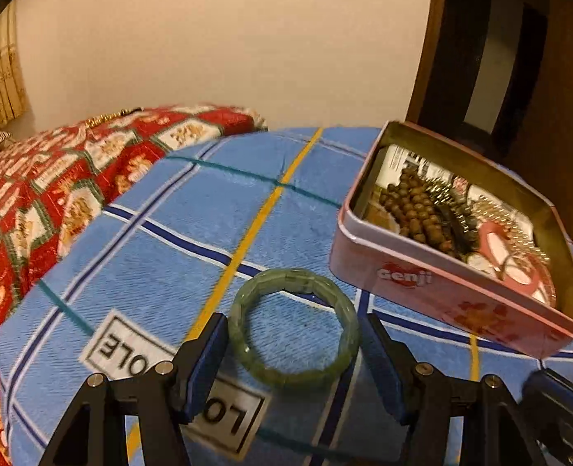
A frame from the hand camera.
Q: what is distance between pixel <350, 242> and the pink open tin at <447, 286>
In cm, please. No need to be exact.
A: 5
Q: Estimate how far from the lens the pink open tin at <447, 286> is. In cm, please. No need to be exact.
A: 10
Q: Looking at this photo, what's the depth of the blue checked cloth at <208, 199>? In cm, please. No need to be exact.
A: 17
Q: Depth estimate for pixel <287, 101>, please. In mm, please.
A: 1126
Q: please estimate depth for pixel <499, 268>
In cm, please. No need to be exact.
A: 14
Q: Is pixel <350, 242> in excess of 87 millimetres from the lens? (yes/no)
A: Yes
